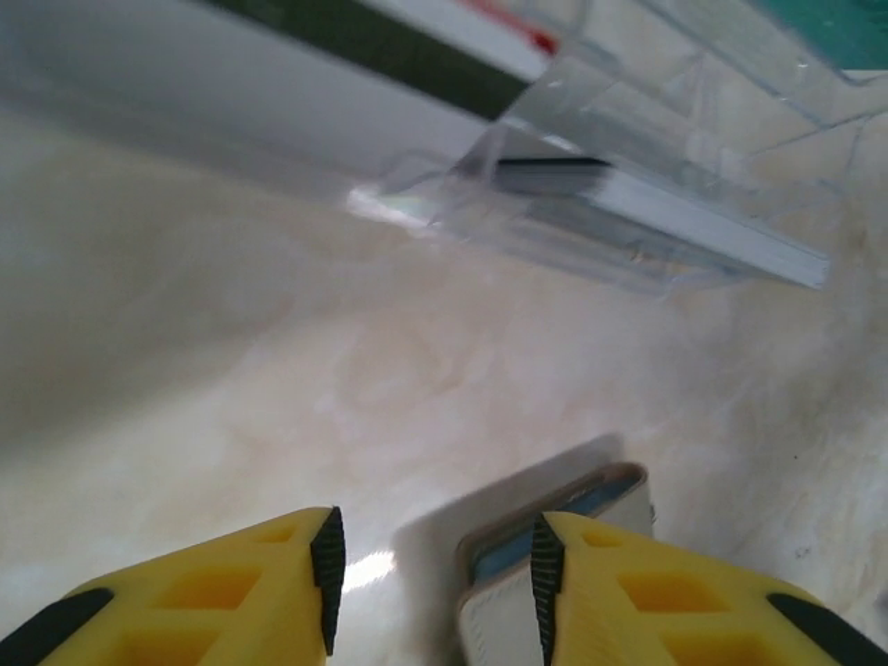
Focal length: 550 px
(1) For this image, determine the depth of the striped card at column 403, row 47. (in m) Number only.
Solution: 0.090
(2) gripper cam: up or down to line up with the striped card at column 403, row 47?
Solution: up
